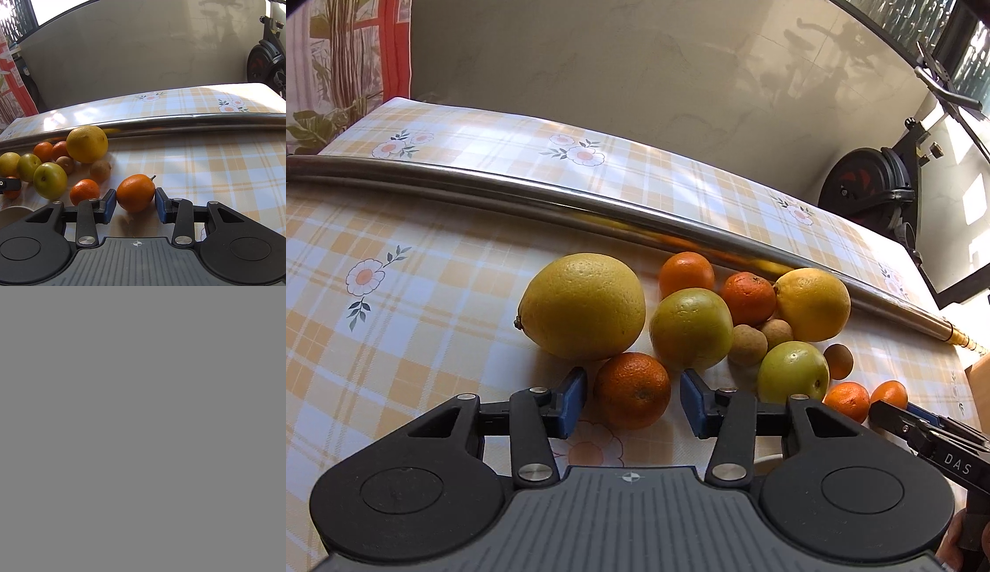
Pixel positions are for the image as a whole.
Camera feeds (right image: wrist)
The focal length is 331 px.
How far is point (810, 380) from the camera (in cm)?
16.5
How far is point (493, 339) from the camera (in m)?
0.177
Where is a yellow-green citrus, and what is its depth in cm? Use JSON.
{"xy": [691, 329], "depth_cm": 17.2}
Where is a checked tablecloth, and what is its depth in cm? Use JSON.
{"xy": [418, 308], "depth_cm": 17.2}
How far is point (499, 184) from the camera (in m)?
0.217
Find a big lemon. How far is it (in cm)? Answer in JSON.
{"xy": [583, 306], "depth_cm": 15.3}
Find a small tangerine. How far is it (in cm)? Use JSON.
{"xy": [633, 387], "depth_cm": 15.1}
